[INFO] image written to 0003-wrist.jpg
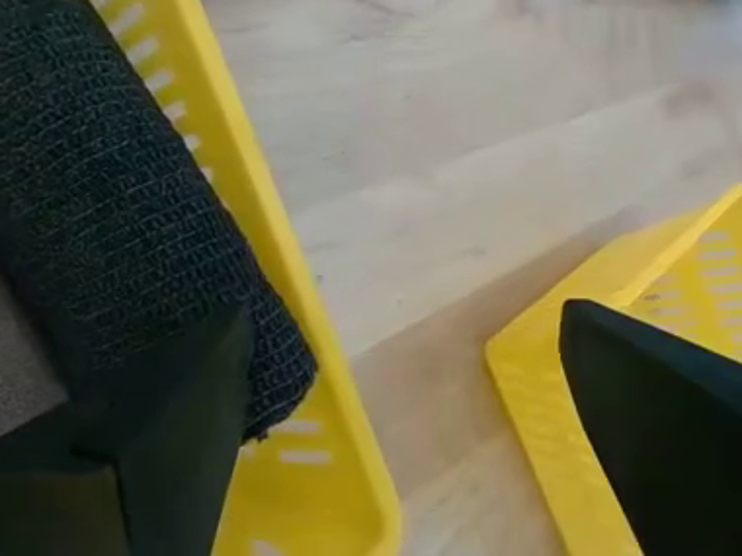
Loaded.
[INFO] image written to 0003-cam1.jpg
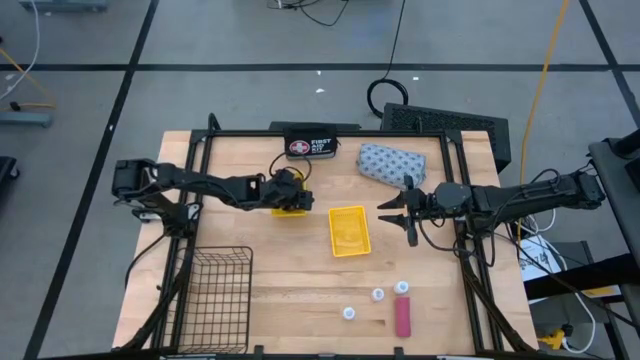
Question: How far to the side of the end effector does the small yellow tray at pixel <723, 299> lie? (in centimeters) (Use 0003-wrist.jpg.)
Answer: 13.6 cm to the right

